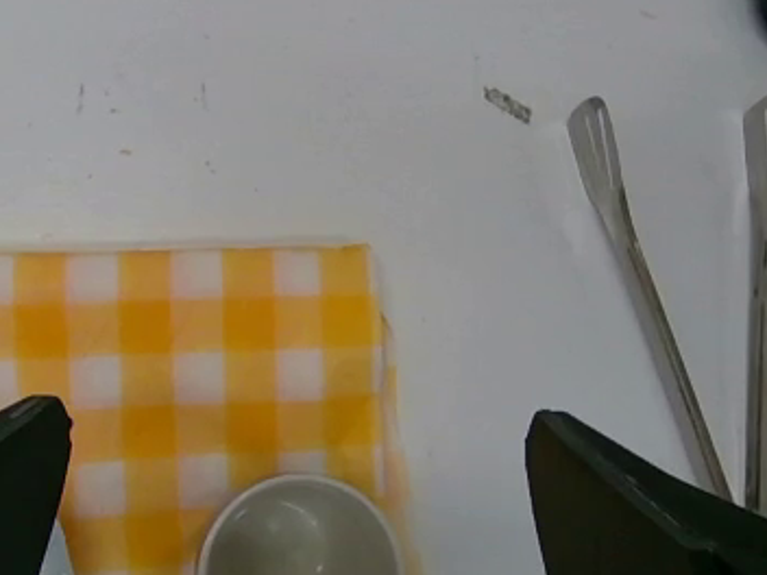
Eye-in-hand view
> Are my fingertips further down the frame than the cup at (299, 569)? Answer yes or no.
no
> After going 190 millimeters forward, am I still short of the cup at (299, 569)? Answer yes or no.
no
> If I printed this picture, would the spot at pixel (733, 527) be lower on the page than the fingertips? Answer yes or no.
yes
